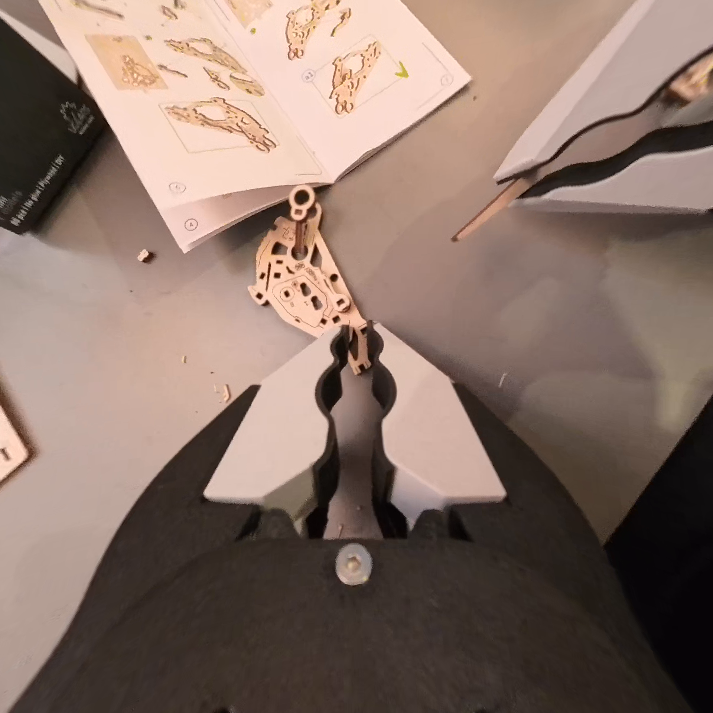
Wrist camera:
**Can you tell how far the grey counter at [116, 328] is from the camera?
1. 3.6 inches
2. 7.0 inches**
2

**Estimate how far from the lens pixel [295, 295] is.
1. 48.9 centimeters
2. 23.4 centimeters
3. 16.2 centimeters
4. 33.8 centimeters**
3

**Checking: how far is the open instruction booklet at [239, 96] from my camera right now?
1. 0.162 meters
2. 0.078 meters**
1

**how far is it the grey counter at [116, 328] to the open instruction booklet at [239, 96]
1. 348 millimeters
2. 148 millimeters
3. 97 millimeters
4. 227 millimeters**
2

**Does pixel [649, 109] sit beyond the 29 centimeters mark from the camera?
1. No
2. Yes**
1

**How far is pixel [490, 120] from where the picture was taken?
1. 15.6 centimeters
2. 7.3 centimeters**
1

